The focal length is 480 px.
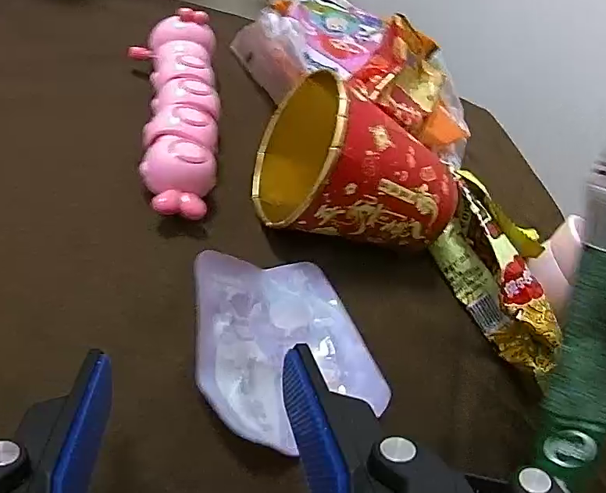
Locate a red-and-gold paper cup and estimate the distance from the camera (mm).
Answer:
[347,178], 191 mm

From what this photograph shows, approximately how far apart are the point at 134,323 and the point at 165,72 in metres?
0.138

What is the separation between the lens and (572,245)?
24.7 cm

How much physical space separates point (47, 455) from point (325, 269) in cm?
16.3

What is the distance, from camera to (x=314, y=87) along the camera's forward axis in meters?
0.220

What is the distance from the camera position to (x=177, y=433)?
141mm

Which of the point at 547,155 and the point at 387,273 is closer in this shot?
the point at 387,273

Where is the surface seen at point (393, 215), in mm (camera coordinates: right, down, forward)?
(41, -14, 213)

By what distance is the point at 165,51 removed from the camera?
239 millimetres

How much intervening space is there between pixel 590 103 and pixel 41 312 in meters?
0.865

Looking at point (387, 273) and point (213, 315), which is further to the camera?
point (387, 273)

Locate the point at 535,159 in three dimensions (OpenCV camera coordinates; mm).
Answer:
(454, -160, 836)

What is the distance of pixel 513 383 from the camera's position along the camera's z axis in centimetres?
23.9

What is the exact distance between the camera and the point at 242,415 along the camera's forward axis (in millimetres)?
150

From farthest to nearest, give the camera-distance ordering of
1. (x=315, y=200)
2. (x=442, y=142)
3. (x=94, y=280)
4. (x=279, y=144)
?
(x=442, y=142) → (x=279, y=144) → (x=315, y=200) → (x=94, y=280)

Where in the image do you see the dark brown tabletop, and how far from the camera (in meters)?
[12, 280], 0.142 meters

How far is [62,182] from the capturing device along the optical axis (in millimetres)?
177

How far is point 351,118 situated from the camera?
19.1 centimetres

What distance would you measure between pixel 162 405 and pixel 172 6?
0.986ft

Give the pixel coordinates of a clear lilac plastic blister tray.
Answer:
(277, 341)

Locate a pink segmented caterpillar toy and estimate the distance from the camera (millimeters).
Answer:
(184, 114), 203 millimeters
